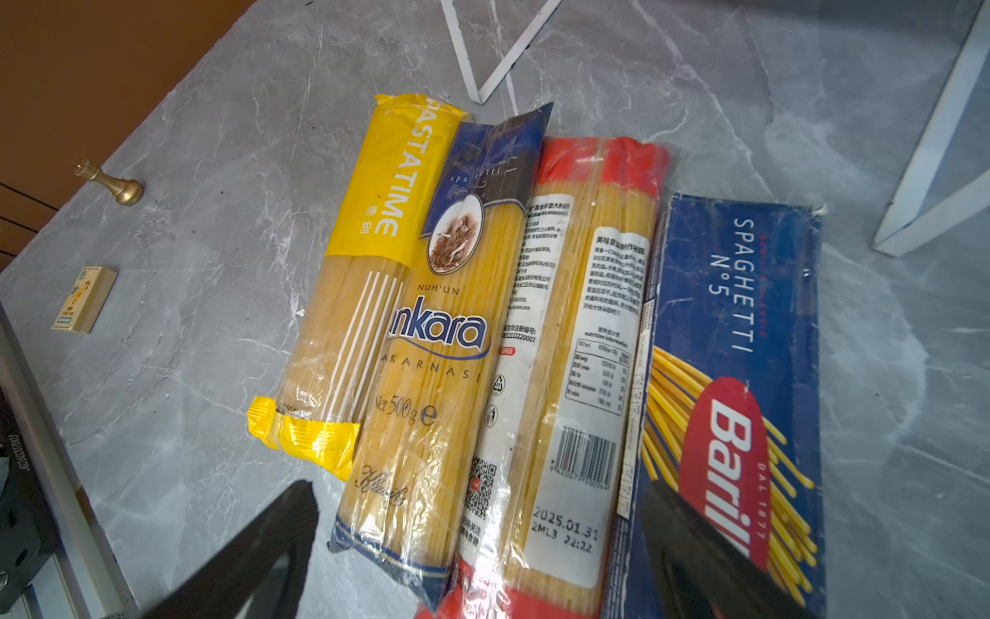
A shout from the camera bounces off each object. Which of the yellow pack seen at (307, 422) or the wooden block seen at (94, 282) sends its echo back slower?
Answer:
the wooden block
Suppose the wooden block seen at (94, 282) is pushed on its right side, camera view. Does it slide toward the yellow pack?
Answer:
no
Suppose the wooden block seen at (94, 282) gets flicked horizontally so it crosses the whole picture before leaving. Does it go left or right?
Answer:
right
If a portrait-mode effect kept the foreground crisp and blurred the background, which of the wooden block seen at (94, 282) or the yellow pack would end up blurrier?
Answer:
the wooden block
Turning the photo 90 degrees so its left edge becomes the bottom, would the yellow pack be below or above the gripper?
Answer:
below
